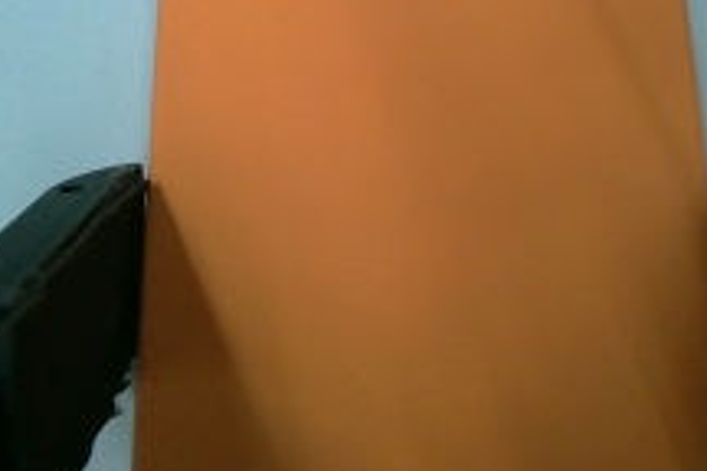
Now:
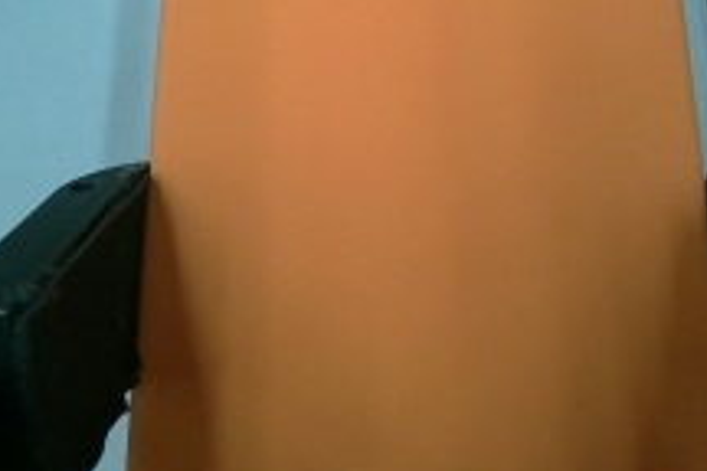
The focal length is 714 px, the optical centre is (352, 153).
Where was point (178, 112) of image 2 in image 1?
moved
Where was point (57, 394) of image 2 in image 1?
on the gripper
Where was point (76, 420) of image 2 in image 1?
on the gripper
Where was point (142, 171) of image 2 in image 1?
on the gripper
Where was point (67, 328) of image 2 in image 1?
on the gripper
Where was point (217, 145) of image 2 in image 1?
moved
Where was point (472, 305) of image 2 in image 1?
moved
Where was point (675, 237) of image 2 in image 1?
moved
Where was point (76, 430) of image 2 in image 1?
on the gripper
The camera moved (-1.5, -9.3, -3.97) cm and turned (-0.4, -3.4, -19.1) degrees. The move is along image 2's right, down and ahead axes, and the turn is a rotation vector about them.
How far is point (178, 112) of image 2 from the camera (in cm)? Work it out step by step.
Same point in image 1: it moved, so can't triangulate
Depth ≈ 8.4 cm
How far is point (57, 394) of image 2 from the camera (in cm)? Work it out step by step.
Same point in image 1: it moves with the camera, so can't triangulate
Depth ≈ 6.1 cm
